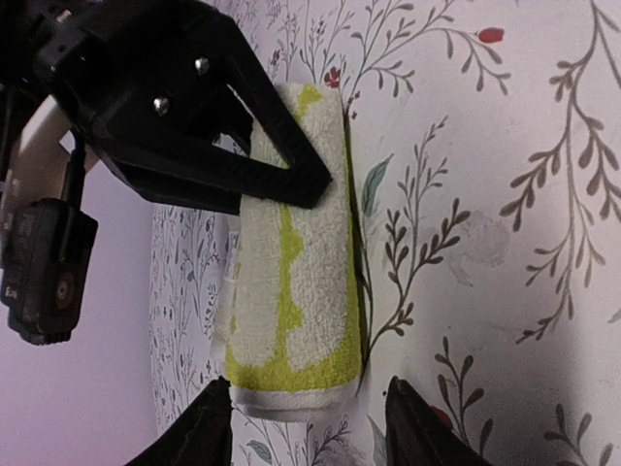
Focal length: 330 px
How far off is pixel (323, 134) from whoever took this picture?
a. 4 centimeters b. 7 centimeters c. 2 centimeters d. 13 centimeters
d. 13 centimeters
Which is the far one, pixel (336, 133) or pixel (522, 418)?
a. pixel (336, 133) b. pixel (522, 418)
a. pixel (336, 133)
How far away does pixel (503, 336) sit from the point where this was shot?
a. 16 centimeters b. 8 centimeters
b. 8 centimeters
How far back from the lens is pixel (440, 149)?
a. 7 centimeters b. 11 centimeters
b. 11 centimeters
